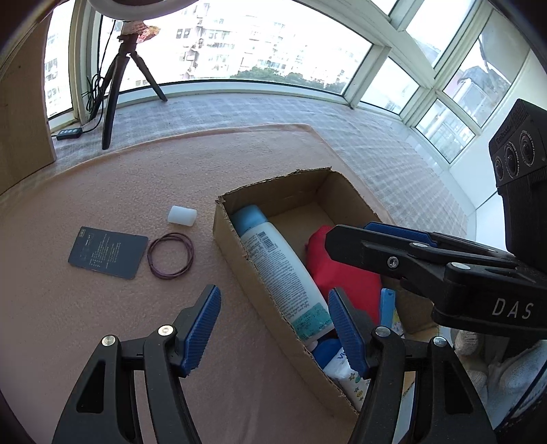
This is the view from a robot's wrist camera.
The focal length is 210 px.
How much distance separates the camera from the small white cylinder at pixel (182,215)? A rough figure will do.
Approx. 22 cm.
Figure out the depth difference between the point at (289,59) and the closer pink mat at pixel (137,177)
A rough figure will do.
Approx. 24 cm.
what depth is the dark card at pixel (108,252) at
A rough figure will do.
Approx. 17 cm.
How far from the camera would you say the point at (110,206) is? A rough figure will do.
Approx. 20 cm.
The point at (192,117) — depth? A rough figure will do.
Approx. 34 cm.
Depth check: is the point at (197,246) in front of the point at (149,314) from the camera's point of view? Answer yes or no.
No.
Estimate the distance that separates the point at (110,206) and the small white cylinder at pixel (182,215). A rough figure will do.
Approx. 10 cm.
whats closer to the camera the point at (271,242) or the point at (213,211)
The point at (271,242).
